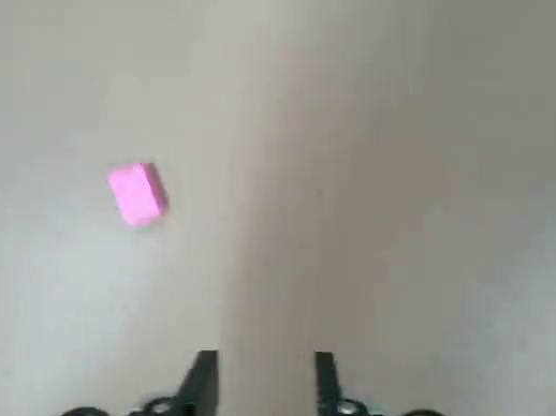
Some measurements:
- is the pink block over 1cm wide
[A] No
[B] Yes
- B
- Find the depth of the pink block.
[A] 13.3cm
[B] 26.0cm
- B
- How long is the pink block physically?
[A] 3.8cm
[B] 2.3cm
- A
